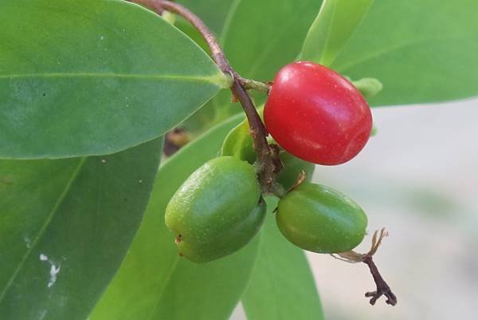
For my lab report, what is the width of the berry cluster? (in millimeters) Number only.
17

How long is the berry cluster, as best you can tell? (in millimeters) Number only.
24

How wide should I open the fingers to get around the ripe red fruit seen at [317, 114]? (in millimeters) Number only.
9

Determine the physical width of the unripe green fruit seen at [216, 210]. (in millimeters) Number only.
9

